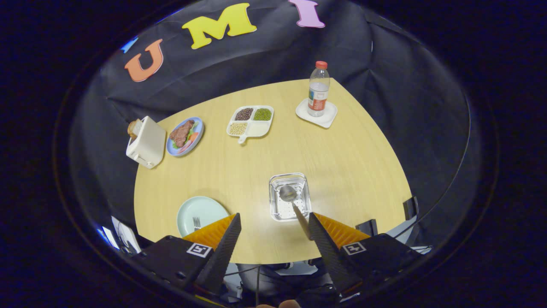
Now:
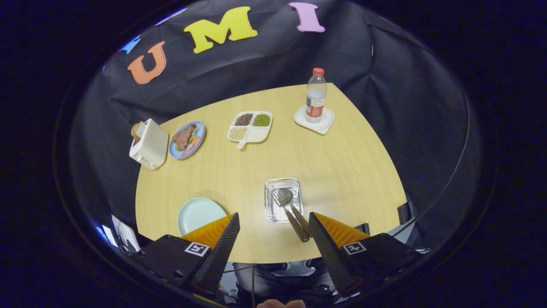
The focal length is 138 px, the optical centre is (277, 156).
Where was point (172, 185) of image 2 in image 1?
[171, 184]
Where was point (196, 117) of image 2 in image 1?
[194, 113]
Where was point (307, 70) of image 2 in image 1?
[308, 65]
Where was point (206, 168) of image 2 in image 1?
[205, 165]
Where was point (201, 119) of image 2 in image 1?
[199, 115]
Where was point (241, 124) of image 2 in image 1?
[241, 118]
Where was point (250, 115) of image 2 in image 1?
[250, 110]
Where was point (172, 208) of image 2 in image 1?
[171, 208]
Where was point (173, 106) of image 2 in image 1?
[170, 103]
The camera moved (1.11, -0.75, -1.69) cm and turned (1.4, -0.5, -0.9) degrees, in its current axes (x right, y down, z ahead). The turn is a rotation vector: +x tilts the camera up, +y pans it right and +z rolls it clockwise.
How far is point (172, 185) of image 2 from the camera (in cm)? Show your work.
In image 1: (171, 184)
Lens distortion: too large to triangulate
Estimated depth ≈ 40.1 cm
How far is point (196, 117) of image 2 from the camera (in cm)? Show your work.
In image 1: (194, 113)
Lens distortion: too large to triangulate
Estimated depth ≈ 59.7 cm
